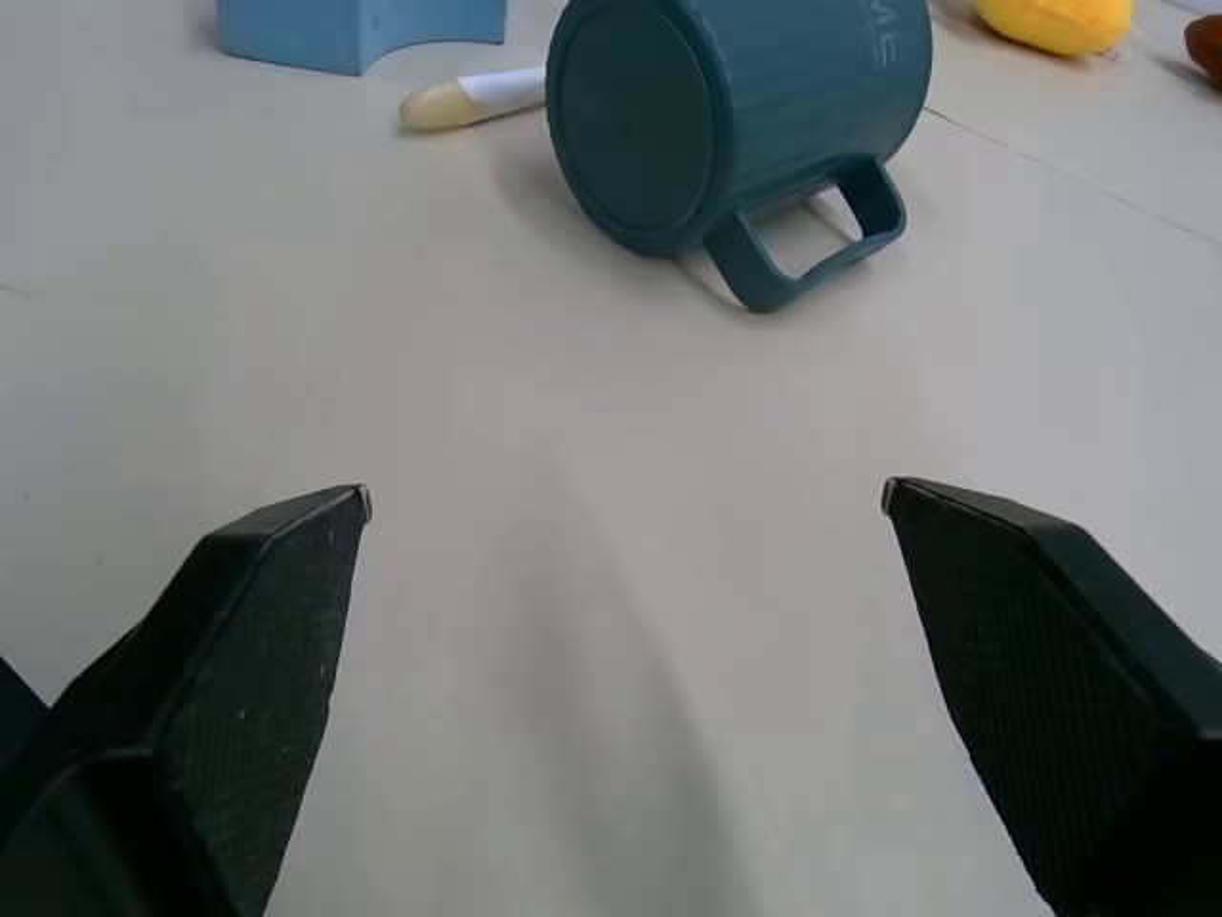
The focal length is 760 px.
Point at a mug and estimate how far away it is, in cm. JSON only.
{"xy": [701, 115], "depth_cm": 19.1}
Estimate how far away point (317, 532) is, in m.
0.085
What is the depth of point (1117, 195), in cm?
32.7
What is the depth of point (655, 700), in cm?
14.4
